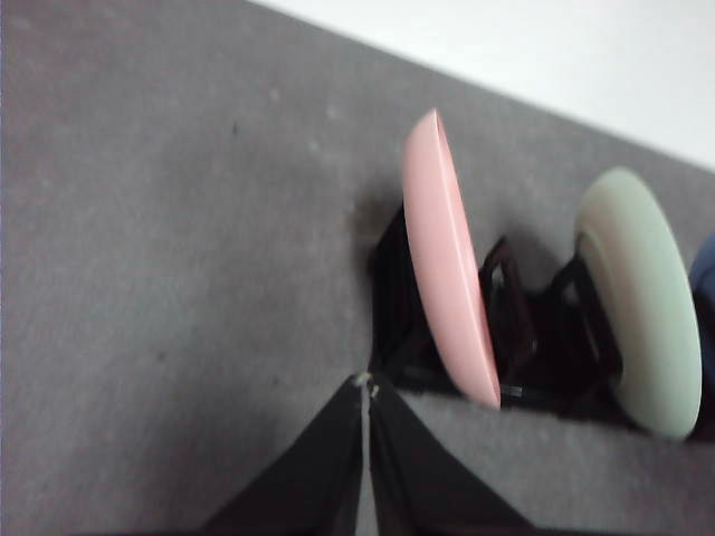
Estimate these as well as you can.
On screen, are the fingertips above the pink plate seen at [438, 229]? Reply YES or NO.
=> NO
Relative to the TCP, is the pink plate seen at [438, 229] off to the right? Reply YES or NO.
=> YES
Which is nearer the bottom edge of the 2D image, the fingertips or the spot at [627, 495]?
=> the spot at [627, 495]
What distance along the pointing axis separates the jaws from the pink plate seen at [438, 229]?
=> 145 millimetres
